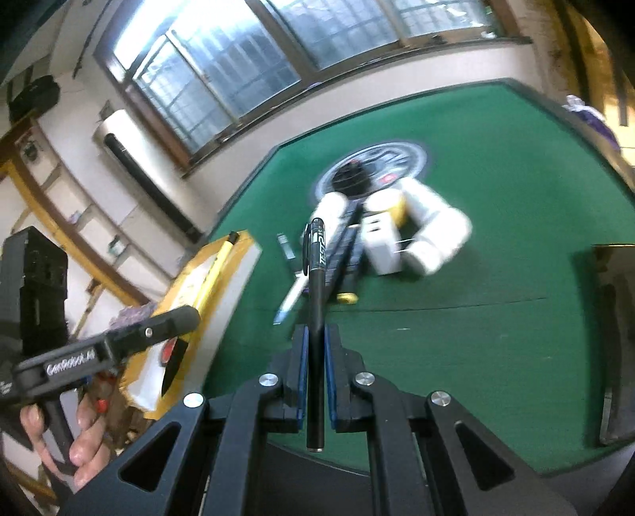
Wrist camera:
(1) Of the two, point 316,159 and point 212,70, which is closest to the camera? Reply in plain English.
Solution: Going with point 316,159.
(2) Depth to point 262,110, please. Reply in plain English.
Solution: Roughly 140 cm.
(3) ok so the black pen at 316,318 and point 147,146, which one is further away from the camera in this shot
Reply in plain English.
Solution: Point 147,146 is further away.
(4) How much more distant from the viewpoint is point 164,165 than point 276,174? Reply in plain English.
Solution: It's 93 cm farther away.
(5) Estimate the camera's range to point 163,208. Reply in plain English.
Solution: Approximately 159 cm.
